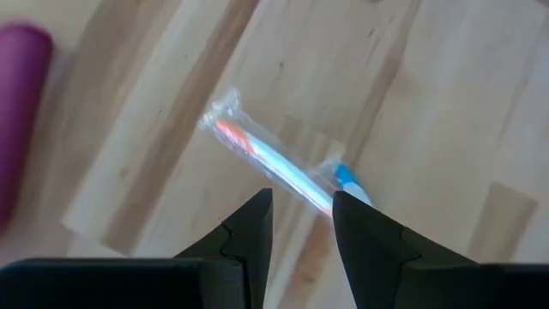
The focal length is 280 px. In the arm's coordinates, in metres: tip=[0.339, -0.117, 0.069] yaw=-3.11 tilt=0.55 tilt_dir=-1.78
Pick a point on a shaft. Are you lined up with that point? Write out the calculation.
Shaft: at (299, 185)
Spot straight below the gripper: (279, 206)
Gap right in the image: about 0.010 m
Gap up in the image: about 0.013 m
Image right, in the arm's axes = (cos(yaw), sin(yaw)) = (cos(-3.11), sin(-3.11)) = (-1.000, -0.032)
Image up, in the arm's axes = (-sin(yaw), cos(yaw)) = (0.032, -1.000)
Move = gap right * image right + gap up * image up = 0.010 * (-1.000, -0.032) + 0.013 * (0.032, -1.000) = (-0.010, -0.013) m
New position = tip + move = (0.339, -0.117) + (-0.010, -0.013) = (0.329, -0.130) m
Length of the move = sqrt((-0.010)^2 + (-0.013)^2) = 0.016 m
Lined up (within 0.02 m)? 0.016 < 0.02, so yes
